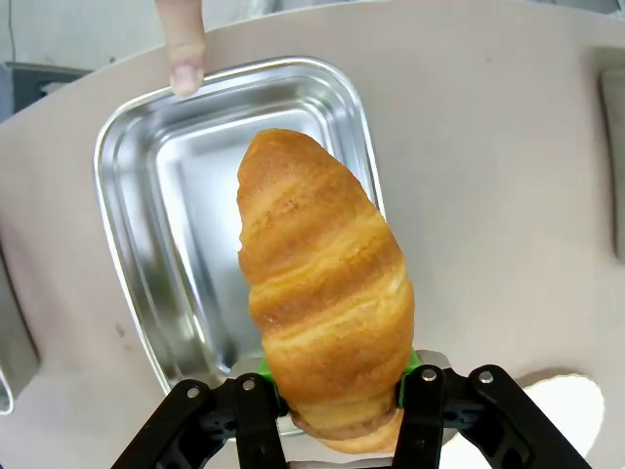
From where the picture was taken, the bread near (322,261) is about 10.0 centimetres away.
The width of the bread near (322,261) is 4.9 centimetres.
